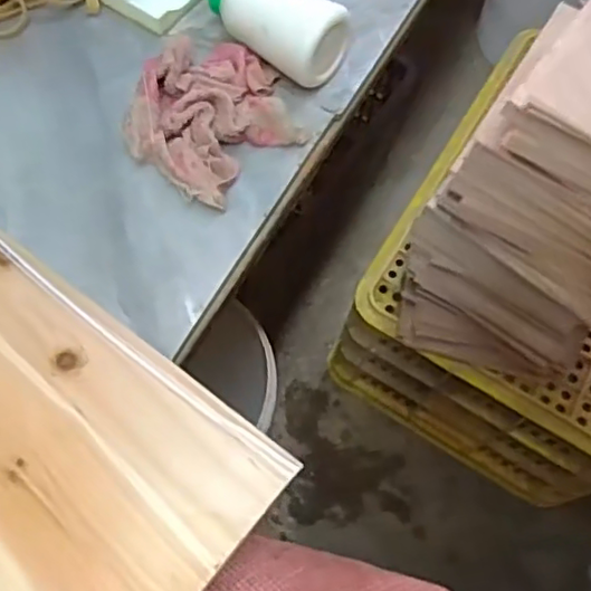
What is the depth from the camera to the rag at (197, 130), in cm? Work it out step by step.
Edge pixels: (178, 36), (283, 146)
Real size parallel to the image plane ≈ 11.6 cm
Apparent size = √((283 - 178)² + (146 - 36)²) = 152 px
Focal length ≈ 680 px
Distance from the camera = focal length × real size / apparent size = 680 × 11.6 / 152 = 51.9 cm
